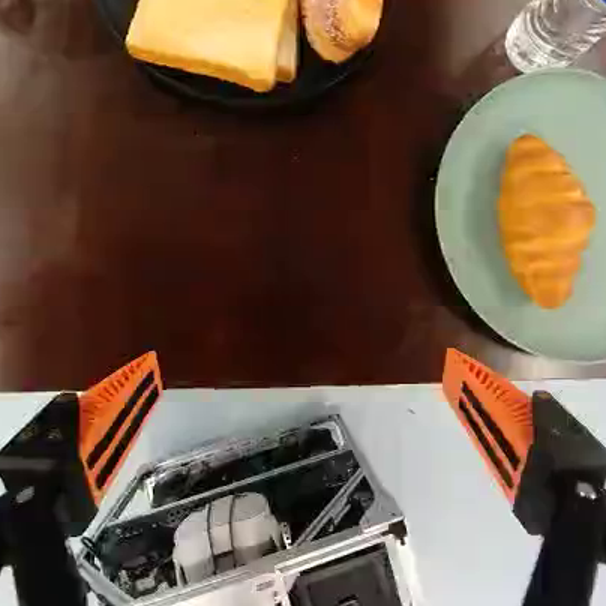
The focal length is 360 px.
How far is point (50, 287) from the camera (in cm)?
28.2
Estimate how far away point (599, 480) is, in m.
0.103
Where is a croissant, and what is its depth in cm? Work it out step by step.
Position in the image: (545, 209)
Endpoints: (530, 298), (556, 153)
Size in the image = √((556 - 530)² + (298 - 153)²) = 147 px
True size ≈ 11.9 cm
Depth = focal length · true size / size in the image = 360 · 11.9 / 147 = 29.1 cm
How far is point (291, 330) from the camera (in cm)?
29.7
